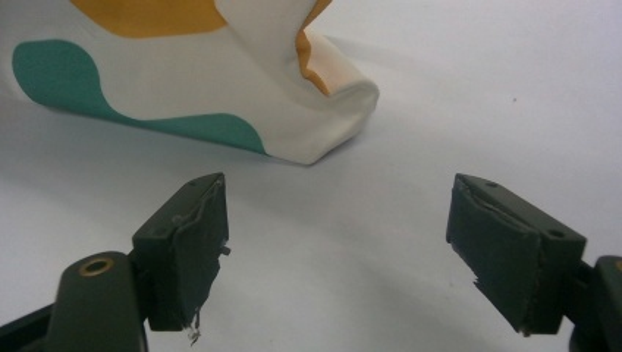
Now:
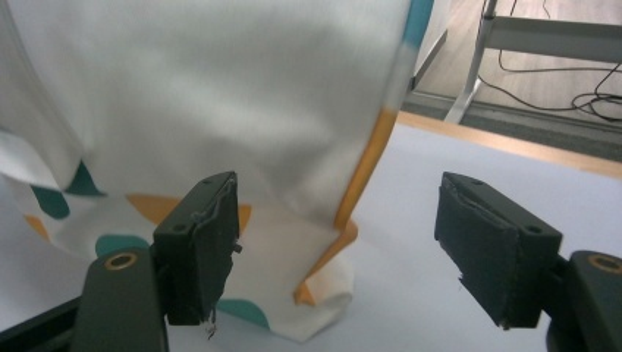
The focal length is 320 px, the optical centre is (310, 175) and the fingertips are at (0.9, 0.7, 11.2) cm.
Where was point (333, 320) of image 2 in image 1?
[352, 133]
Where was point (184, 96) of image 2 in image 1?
out of view
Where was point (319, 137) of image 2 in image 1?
out of view
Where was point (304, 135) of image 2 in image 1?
out of view
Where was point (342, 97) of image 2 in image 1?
out of view
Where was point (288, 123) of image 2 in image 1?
out of view
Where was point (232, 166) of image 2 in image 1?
out of view
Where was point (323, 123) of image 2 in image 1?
out of view
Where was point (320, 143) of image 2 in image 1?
out of view
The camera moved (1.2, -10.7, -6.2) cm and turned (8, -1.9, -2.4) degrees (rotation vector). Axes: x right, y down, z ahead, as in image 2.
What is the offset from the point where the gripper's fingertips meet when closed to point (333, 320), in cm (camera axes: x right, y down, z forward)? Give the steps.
In image 1: (352, 133)
Lens distortion: small
With the camera's turn undone = (352, 133) rotated by (-8, 1.9, 2.4) degrees = (363, 180)
Disparity in y = 180 - 320 = -140 px
Pixels from centre = 180 - 175 = 5 px
Depth = (focal length * move down - pixels from centre * move ahead) / disparity = (320 * (-10.7) - 5 * (-6.2)) / (-140) = (-3424 - (-31)) / (-140) = -3393 / (-140) = 24.2 cm
Right of the camera = (x - centre x) * depth / focal length = (333 - 310) * 24.2 / 320 = 1.7 cm
Down from the camera = (y - centre y) * depth / focal length = (320 - 175) * 24.2 / 320 = 11.0 cm
Offset = (right, down, depth) - fingertips = (1.7, 11.0, 24.2) - (0.9, 0.7, 11.2) = (0.8, 10.3, 13.0) cm
Between the fingers? no
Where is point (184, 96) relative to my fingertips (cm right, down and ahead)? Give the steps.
In image 1: out of view, so can't triangulate
Depth: about 15.4 cm
Right of the camera = (x - centre x) * depth / focal length = (184 - 310) * 15.4 / 320 = -6.1 cm
Down from the camera = (y - centre y) * depth / focal length = (96 - 175) * 15.4 / 320 = -3.8 cm
Offset = (right, down, depth) - fingertips = (-6.1, -3.8, 15.4) - (0.9, 0.7, 11.2) = (-7.0, -4.5, 4.2) cm
Between the fingers? no
